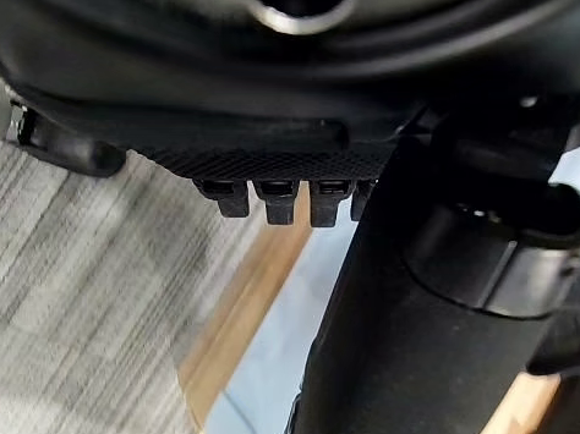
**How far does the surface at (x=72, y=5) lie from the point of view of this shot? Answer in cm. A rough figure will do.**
6 centimetres

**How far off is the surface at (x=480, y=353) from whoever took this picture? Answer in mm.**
57 millimetres

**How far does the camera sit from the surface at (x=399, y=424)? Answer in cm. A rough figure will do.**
6 centimetres

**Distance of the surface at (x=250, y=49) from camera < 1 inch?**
No

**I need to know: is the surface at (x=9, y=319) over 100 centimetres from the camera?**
No

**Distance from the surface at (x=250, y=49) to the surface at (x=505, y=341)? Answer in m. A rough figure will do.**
0.06 metres

